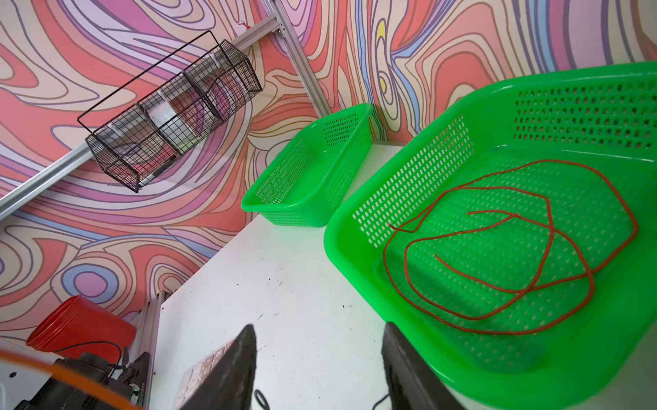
Query: Tell me the along-axis distance from the gripper's tips to the green basket seen at (580, 115). [inches] Roughly is fine.
Result: The fingertips would draw even with the green basket seen at (580, 115) after a forward move of 10 inches.
Query: Would you say the green basket seen at (580, 115) is left or right of the gripper?
Result: The green basket seen at (580, 115) lies to the gripper's right.
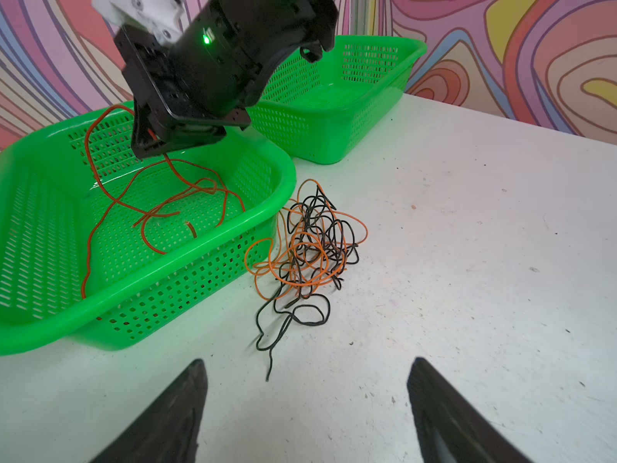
Query: Tell me the along-axis distance from the gripper's tips to the green basket seen at (16, 304). [inches] Roughly is fine.
Result: The fingertips would draw even with the green basket seen at (16, 304) after a forward move of 4 inches.
Query: Would you say the green basket seen at (16, 304) is left or right of the gripper?
Result: The green basket seen at (16, 304) lies to the gripper's left.
